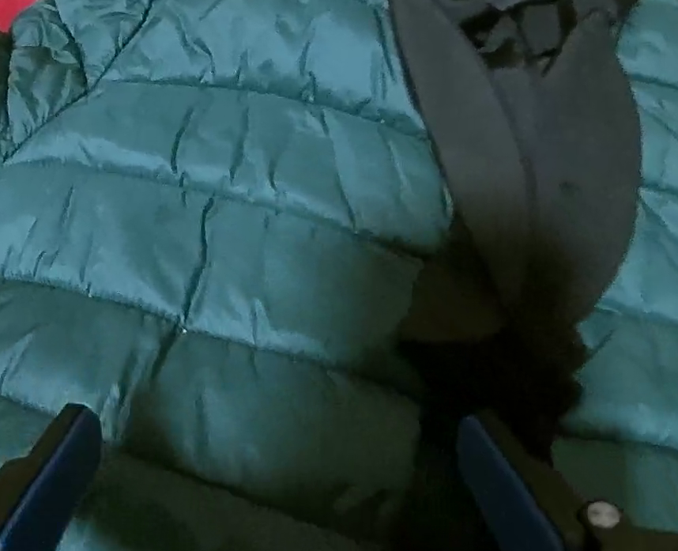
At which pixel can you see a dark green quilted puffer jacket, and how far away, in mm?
[219, 181], 172 mm

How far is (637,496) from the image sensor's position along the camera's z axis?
118 millimetres

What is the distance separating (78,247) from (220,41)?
0.334 feet

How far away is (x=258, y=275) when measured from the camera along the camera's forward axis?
6.22 inches

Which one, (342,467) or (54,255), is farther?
(54,255)

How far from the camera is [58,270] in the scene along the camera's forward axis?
0.500 feet

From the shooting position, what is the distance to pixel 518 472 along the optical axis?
0.086 meters

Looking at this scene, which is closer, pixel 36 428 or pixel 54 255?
pixel 36 428

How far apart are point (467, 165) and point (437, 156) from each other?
0.012m

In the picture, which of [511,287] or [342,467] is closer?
[342,467]

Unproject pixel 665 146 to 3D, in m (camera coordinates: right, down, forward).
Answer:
(0.137, -0.052, 0.163)

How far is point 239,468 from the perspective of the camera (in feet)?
0.397

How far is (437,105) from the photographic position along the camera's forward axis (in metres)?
0.176

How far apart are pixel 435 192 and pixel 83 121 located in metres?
0.145

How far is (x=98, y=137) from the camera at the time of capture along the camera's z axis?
17.2cm

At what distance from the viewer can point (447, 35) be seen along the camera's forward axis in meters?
0.175

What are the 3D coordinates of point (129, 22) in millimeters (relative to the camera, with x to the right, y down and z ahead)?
(-94, -118, 187)

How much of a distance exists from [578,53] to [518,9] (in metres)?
0.031
